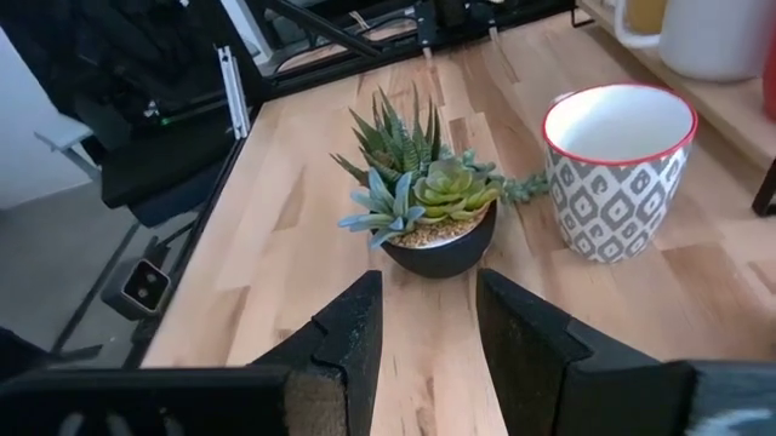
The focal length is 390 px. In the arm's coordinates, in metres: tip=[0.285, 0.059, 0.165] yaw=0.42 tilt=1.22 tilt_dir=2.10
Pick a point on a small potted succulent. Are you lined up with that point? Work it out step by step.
Small potted succulent: at (434, 191)
Where the gripper would land if lowered straight down: below the image
Error right in the image ≈ -0.009 m
Error up in the image ≈ 0.157 m
Image right, in the arm's axes = (cos(yaw), sin(yaw)) = (cos(0.42), sin(0.42)) = (0.913, 0.408)
Image up, in the arm's axes = (-sin(yaw), cos(yaw)) = (-0.408, 0.913)
Move = error right · image right + error up · image up = -0.009 · (0.913, 0.408) + 0.157 · (-0.408, 0.913) = (-0.072, 0.140) m
Target = tip + move = (0.285, 0.059) + (-0.072, 0.140) = (0.213, 0.199) m
Length of the move = √((-0.072)² + 0.140²) = 0.157 m
Lined up (within 0.02 m)? 0.157 ≥ 0.02, so no
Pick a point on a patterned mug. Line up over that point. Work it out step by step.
Patterned mug: at (621, 127)
Where the gripper would land if lowered straight down: below the image
Error right in the image ≈ 0.126 m
Error up in the image ≈ 0.177 m
Image right, in the arm's axes = (cos(yaw), sin(yaw)) = (cos(0.42), sin(0.42)) = (0.913, 0.408)
Image up, in the arm's axes = (-sin(yaw), cos(yaw)) = (-0.408, 0.913)
Move = error right · image right + error up · image up = 0.126 · (0.913, 0.408) + 0.177 · (-0.408, 0.913) = (0.043, 0.213) m
Target = tip + move = (0.285, 0.059) + (0.043, 0.213) = (0.328, 0.272) m
Length of the move = √(0.043² + 0.213²) = 0.217 m
Lined up to begin with (within 0.02 m)? 0.217 ≥ 0.02, so no
